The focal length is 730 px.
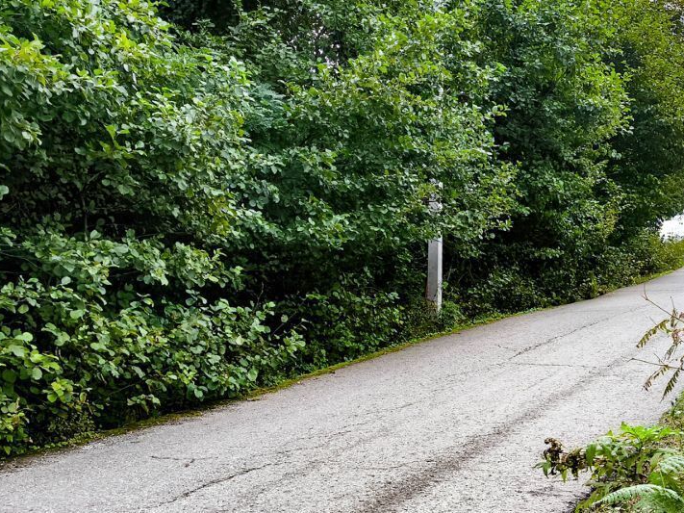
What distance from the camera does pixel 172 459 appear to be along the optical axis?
5629 millimetres

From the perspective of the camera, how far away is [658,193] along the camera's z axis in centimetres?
1948

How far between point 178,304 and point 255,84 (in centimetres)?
303

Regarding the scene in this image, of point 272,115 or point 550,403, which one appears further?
point 272,115

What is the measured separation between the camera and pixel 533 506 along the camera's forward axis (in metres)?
4.16

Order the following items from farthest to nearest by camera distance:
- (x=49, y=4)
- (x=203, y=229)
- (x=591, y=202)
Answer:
(x=591, y=202), (x=203, y=229), (x=49, y=4)

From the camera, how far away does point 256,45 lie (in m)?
9.91

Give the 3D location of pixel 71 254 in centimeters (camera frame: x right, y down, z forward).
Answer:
(-210, -2, 594)

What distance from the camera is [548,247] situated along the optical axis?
15.5 meters

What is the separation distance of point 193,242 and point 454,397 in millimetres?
3047

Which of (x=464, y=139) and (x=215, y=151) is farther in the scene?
(x=464, y=139)

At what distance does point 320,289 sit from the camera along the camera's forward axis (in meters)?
9.73

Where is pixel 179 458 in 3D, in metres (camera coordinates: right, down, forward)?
(-1.21, 1.52, 5.64)

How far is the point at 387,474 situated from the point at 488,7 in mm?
10521

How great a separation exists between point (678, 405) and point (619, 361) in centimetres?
289

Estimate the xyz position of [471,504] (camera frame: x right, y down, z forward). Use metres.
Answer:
(0.76, 1.46, 4.25)

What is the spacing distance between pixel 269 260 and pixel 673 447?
5.74 m

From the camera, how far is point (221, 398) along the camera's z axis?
7685 millimetres

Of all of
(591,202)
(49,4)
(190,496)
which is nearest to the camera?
(190,496)

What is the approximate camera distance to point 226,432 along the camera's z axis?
6369mm

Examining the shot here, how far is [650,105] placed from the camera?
1909cm

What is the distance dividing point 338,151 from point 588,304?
8.54 metres

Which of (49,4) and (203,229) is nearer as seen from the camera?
(49,4)
